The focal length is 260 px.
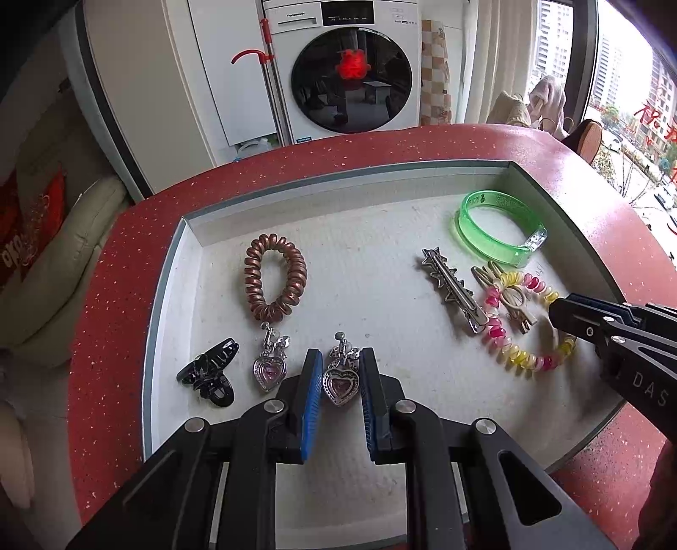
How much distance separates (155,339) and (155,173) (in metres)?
0.844

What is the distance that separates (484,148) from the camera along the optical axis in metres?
0.264

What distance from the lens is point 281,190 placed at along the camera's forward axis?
175 millimetres

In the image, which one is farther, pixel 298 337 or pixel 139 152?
pixel 139 152

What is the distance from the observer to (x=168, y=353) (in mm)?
125

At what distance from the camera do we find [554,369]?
11.2 centimetres

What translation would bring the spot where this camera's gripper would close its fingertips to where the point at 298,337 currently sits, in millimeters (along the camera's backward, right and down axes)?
(-12, -23, -8)

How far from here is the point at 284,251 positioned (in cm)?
16.7

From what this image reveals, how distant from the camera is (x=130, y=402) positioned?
0.127 m

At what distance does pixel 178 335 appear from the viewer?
5.48 inches

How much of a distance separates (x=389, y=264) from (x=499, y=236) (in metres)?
0.094

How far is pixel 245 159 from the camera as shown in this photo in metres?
0.282

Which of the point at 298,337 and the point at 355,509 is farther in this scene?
the point at 298,337

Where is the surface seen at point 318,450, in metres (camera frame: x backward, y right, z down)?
(-0.108, -0.011, 0.077)

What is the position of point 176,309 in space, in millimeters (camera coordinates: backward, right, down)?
(-144, -106, 13)

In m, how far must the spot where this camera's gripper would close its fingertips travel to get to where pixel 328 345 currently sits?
0.011

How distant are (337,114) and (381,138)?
825 mm

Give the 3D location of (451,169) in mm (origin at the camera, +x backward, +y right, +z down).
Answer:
(-183, 90, -98)

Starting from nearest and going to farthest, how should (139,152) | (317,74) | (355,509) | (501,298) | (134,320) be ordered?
(355,509) < (501,298) < (134,320) < (139,152) < (317,74)

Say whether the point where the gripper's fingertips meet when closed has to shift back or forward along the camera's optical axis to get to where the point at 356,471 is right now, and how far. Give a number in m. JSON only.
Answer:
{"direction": "back", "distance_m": 0.030}

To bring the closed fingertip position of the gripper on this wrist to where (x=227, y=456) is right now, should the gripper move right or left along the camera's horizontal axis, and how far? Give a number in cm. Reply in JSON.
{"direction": "left", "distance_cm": 3.4}

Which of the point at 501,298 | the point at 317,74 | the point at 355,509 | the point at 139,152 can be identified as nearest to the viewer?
the point at 355,509

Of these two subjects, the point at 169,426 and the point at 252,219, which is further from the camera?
the point at 252,219

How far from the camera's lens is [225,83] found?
693 mm

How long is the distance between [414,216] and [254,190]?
162 millimetres

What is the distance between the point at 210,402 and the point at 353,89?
1117 mm

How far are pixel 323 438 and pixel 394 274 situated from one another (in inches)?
4.07
